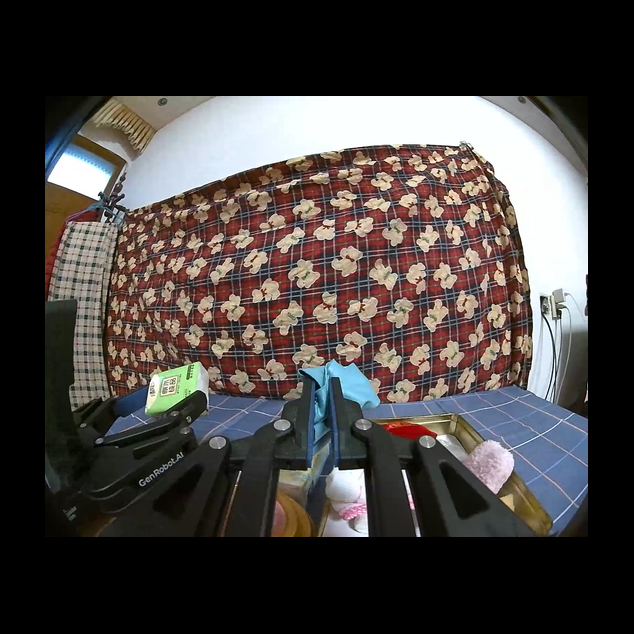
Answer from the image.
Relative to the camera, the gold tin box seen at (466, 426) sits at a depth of 0.236 m.
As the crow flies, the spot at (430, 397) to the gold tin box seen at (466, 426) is 0.272 m.
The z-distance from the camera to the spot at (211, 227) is 0.552 m.
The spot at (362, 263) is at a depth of 0.486 m.
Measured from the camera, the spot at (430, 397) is 0.495 m away.
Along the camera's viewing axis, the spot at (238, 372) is 0.541 m out.
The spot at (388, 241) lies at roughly 0.478 m from the camera.
